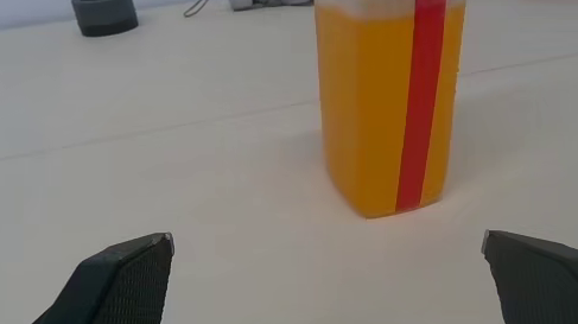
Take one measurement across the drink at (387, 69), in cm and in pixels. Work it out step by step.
Real size ≈ 5.6 cm
Endpoints: (318, 69), (458, 69)
Apparent size = 458 − 318 = 140 px
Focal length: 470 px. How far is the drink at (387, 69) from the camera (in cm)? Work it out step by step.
Depth = focal length × real size ÷ apparent size = 470 × 5.6 ÷ 140 = 18.8 cm
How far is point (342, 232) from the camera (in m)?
0.193
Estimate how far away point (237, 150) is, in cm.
25.6
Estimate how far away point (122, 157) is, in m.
0.261
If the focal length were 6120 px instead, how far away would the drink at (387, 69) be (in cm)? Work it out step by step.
Depth = focal length × real size ÷ apparent size = 6120 × 5.6 ÷ 140 = 244.8 cm
